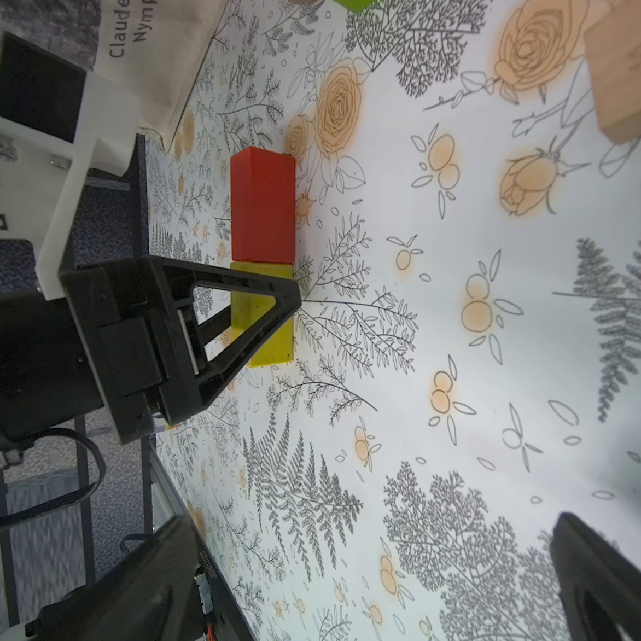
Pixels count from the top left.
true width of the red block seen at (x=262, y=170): 0.04 m
